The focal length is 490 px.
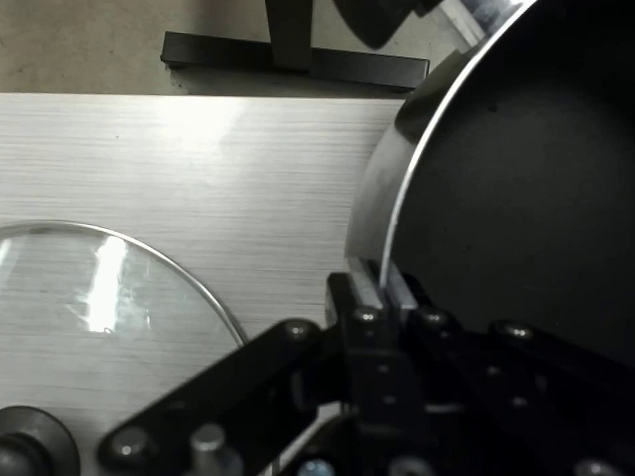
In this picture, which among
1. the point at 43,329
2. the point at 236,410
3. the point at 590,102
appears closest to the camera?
the point at 236,410

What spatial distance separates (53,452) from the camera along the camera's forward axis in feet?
0.75

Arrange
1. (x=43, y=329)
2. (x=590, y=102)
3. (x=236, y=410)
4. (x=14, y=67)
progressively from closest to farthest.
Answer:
1. (x=236, y=410)
2. (x=590, y=102)
3. (x=43, y=329)
4. (x=14, y=67)

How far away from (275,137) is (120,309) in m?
0.13

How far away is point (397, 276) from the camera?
0.16 m

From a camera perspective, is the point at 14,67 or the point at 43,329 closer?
the point at 43,329

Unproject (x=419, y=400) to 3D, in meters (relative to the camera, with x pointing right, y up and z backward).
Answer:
(0.019, -0.030, -0.094)

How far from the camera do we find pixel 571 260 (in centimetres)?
22.1

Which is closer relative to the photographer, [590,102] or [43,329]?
[590,102]

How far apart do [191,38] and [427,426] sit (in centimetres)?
120.6

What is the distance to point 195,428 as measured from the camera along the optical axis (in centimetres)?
8.8

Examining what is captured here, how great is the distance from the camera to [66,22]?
119.2 centimetres

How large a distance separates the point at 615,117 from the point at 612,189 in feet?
0.10

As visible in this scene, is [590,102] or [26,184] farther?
[26,184]

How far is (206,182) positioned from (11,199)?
11.3 centimetres

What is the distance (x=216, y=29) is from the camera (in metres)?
1.20

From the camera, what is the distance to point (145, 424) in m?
0.09

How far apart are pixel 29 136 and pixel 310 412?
0.788 feet

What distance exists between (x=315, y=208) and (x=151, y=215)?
9.3 centimetres

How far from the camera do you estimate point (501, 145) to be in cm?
20.9

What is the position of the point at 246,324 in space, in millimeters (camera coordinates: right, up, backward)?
(-40, -48, -271)

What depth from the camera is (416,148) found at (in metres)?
0.14

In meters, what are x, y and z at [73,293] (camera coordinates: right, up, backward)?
(-0.137, -0.031, -0.266)
